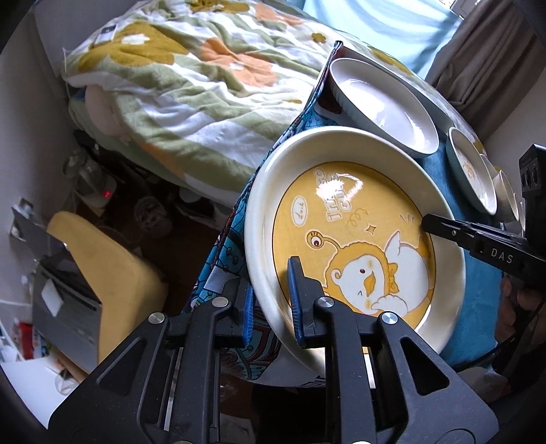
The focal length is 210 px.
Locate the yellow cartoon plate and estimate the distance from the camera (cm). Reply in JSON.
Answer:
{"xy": [355, 239], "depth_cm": 15.1}

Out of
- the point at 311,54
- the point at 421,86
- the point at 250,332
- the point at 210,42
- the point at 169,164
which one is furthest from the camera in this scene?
the point at 421,86

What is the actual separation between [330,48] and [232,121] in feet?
2.013

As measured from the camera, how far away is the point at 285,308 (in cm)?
10.4

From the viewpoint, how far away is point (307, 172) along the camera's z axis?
0.161 meters

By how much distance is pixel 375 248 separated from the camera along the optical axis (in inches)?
5.97

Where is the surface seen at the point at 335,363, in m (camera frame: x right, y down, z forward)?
(0.019, 0.046, 0.049)

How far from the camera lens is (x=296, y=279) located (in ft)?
0.309

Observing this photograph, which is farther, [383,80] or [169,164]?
[169,164]

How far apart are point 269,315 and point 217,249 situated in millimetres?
54

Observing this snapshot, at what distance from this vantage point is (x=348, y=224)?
0.155 meters

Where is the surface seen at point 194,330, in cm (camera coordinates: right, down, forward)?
(-2.7, 4.2, 6.1)

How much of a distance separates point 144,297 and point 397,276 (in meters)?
0.514

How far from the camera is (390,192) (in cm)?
17.8

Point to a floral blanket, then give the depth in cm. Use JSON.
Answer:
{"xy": [191, 79], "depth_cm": 38.7}

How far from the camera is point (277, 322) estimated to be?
8.6 cm

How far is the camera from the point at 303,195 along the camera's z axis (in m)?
0.153

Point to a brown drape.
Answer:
[484,57]

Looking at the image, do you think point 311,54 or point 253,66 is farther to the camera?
point 311,54

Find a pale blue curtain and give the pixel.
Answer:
[382,24]

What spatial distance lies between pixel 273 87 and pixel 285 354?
56.6 cm
